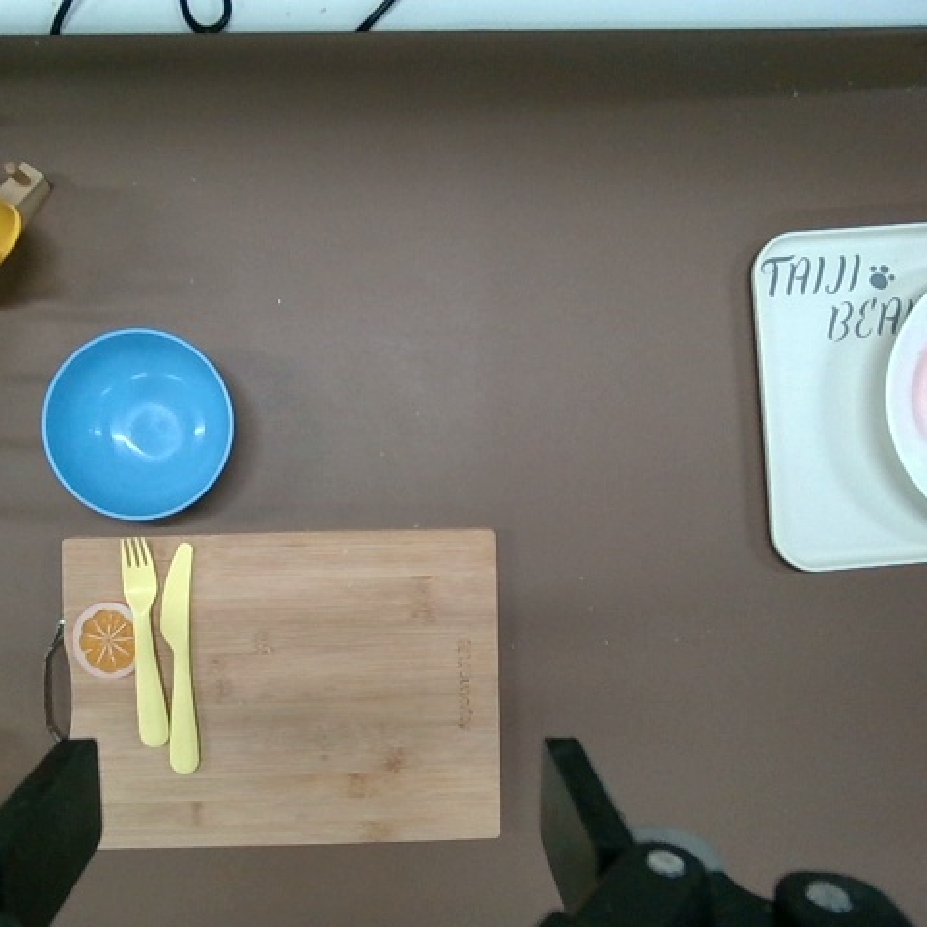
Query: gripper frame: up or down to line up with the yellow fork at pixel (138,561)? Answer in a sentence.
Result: For pointing at the yellow fork at pixel (138,561), the required vertical shift in the end effector's frame is down.
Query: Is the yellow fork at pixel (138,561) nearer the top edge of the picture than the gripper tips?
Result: Yes.
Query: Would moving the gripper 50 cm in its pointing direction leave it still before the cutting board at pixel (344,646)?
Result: No.
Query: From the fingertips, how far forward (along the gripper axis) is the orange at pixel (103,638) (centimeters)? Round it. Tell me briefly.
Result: 39 cm from the fingertips.
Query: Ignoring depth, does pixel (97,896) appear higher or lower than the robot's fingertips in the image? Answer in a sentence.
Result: In the image, pixel (97,896) appears lower than the robot's fingertips.
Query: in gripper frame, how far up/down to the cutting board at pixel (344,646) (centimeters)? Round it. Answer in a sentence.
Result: The gripper's vertical error to the cutting board at pixel (344,646), expressed in its own frame, is 10 cm down.
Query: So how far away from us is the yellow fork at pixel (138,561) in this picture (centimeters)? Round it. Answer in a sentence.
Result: The yellow fork at pixel (138,561) sits about 56 cm away.
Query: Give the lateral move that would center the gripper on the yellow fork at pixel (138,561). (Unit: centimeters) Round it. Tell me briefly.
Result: 16 cm left, approximately.
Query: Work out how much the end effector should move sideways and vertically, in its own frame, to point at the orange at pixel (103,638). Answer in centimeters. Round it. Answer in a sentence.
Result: The alignment correction needed for the orange at pixel (103,638) in the gripper's frame is 19 cm left and 10 cm down.
